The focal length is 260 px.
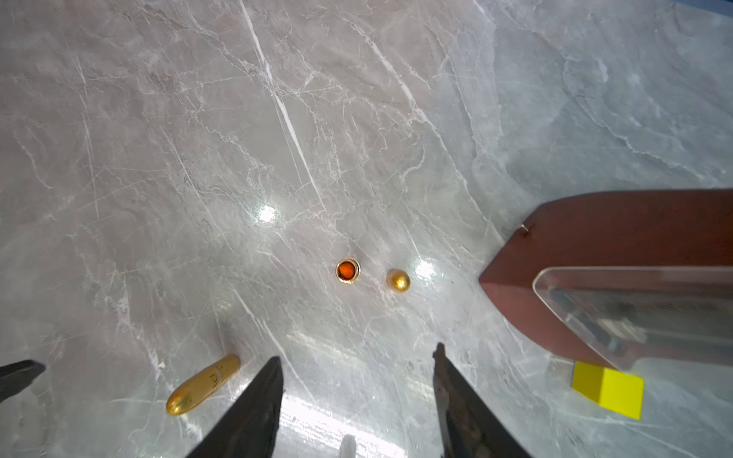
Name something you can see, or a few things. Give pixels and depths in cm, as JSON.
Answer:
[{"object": "yellow block", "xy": [606, 390], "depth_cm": 19.7}]

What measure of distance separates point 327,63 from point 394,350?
0.931 feet

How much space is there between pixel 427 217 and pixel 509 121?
127 millimetres

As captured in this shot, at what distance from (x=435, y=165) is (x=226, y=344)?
259 mm

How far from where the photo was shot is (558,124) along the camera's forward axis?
0.853 ft

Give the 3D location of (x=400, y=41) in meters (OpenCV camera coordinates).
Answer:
(0.046, -0.187, 0.281)

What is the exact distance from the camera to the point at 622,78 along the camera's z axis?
26.4 cm

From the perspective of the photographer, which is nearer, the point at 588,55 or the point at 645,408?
the point at 645,408

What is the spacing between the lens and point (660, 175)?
0.813 feet

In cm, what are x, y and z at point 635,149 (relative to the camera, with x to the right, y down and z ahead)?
(27.4, -6.8, 25.3)

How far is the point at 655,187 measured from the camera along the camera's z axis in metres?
0.246

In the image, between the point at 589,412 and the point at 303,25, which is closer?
the point at 589,412

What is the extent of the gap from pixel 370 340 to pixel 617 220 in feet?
0.642

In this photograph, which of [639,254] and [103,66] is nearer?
[639,254]

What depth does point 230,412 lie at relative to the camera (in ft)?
0.226

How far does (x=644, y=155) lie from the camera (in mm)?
251

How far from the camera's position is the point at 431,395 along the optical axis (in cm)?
22.9

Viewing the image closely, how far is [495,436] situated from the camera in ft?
0.203
